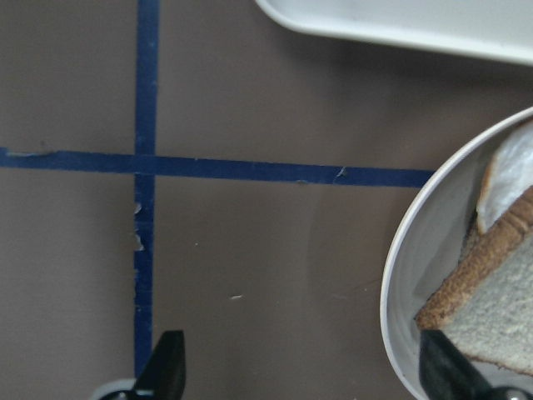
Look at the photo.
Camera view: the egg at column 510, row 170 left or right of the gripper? It's right for the egg at column 510, row 170.
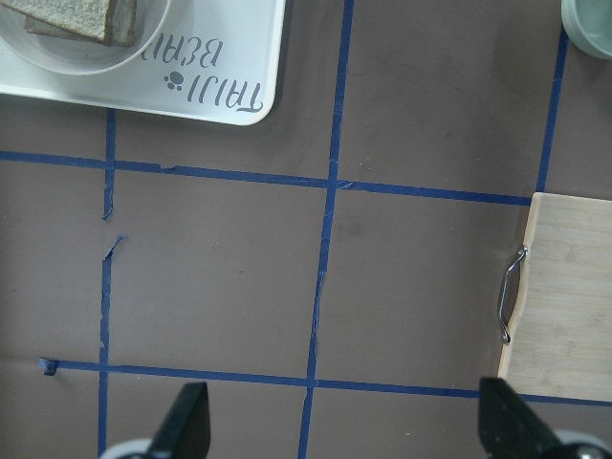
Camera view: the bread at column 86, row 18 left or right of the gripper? It's left for the bread at column 86, row 18.
